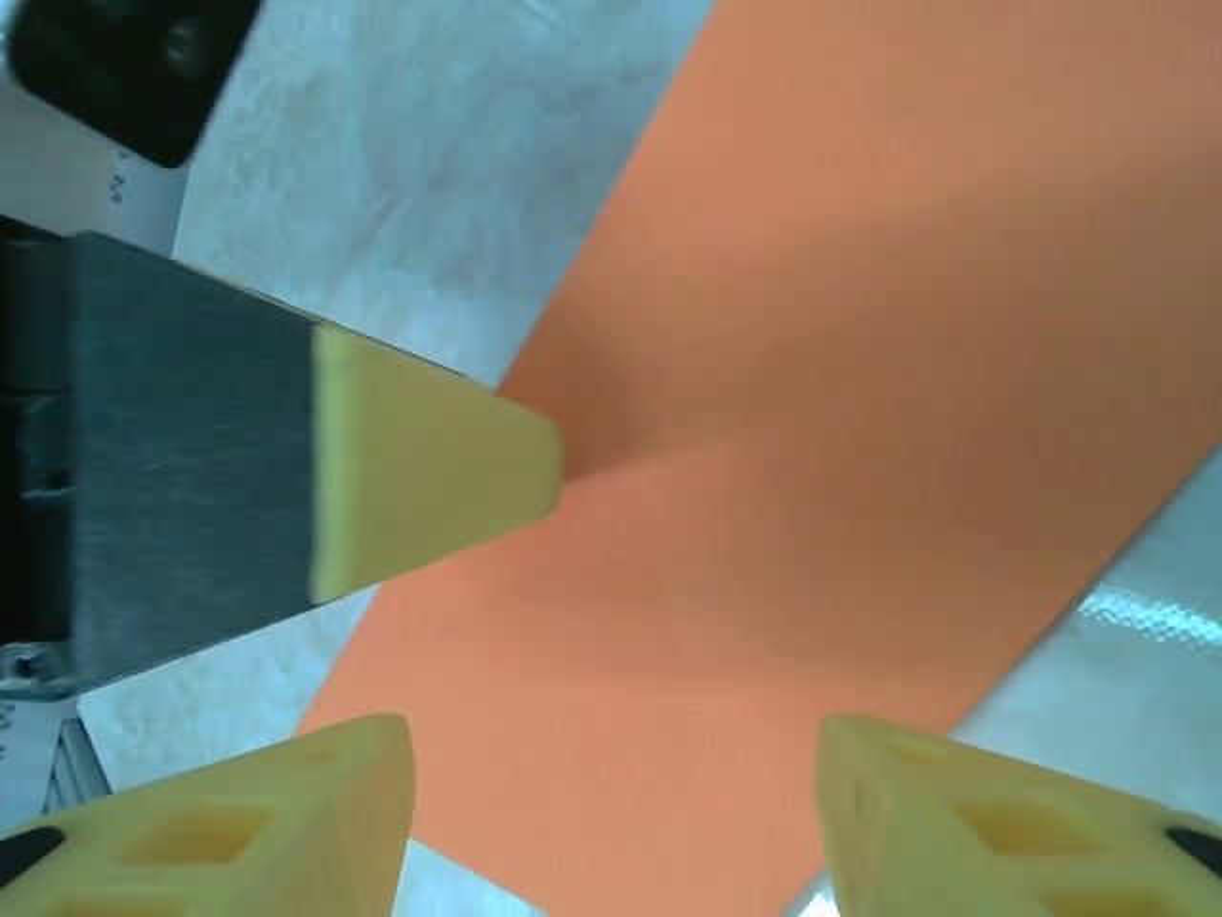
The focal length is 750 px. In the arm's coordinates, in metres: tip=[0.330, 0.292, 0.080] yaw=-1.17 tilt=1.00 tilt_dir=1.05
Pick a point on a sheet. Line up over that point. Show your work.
Sheet: at (823, 572)
Going straight down, the gripper lands at: (864, 725)
Offset right in the image ≈ 0.005 m, ignoring height (the point only appears left of the landing spot because of the viewpoint)
Offset up in the image ≈ 0.026 m
Image right, in the arm's axes = (cos(yaw), sin(yaw)) = (cos(-1.17), sin(-1.17)) = (0.390, -0.921)
Image up, in the arm's axes = (-sin(yaw), cos(yaw)) = (0.921, 0.390)
Move = offset right * image right + offset up * image up = 0.005 * (0.390, -0.921) + 0.026 * (0.921, 0.390) = (0.026, 0.006) m
Target = tip + move = (0.330, 0.292) + (0.026, 0.006) = (0.356, 0.298) m
Distance to move = sqrt(0.026^2 + 0.006^2) = 0.027 m
Lined up before moving (within 0.02 m)? 0.027 >= 0.02, so no
